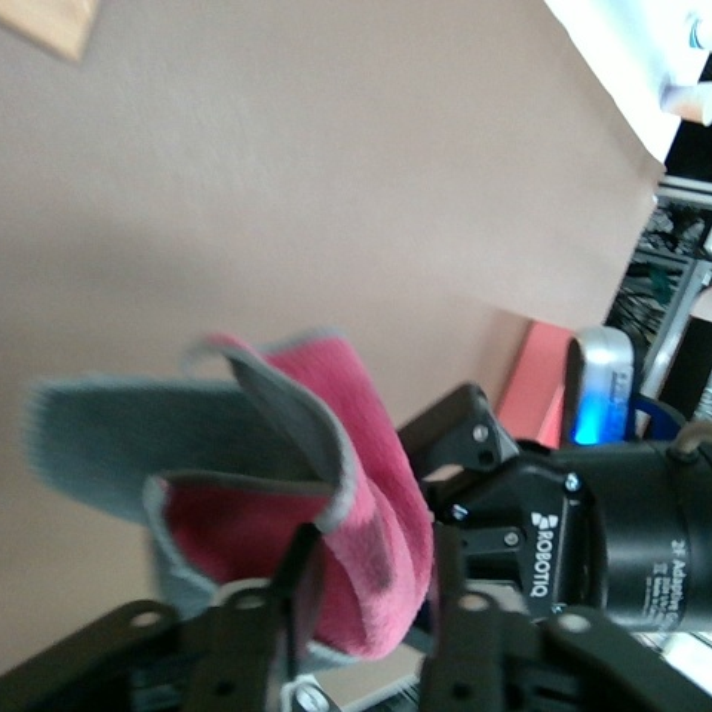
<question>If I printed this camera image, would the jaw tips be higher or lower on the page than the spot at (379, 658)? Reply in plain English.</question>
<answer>In the camera image, the jaw tips appear higher than the spot at (379, 658).</answer>
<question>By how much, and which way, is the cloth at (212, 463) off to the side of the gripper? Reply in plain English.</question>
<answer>Centering the tool tip on the cloth at (212, 463) calls for a sideways translation of 4.9 centimetres to the left.</answer>
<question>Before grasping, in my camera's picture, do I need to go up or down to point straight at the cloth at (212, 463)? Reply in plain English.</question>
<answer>In this camera frame, the fingers aim at the cloth at (212, 463) once they move up.</answer>
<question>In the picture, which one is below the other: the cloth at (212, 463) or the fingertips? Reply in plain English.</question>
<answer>In the picture, the fingertips are below the cloth at (212, 463).</answer>
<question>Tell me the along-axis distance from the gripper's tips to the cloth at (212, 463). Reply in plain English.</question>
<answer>The axial distance from the jaws to the cloth at (212, 463) is 0.8 centimetres.</answer>
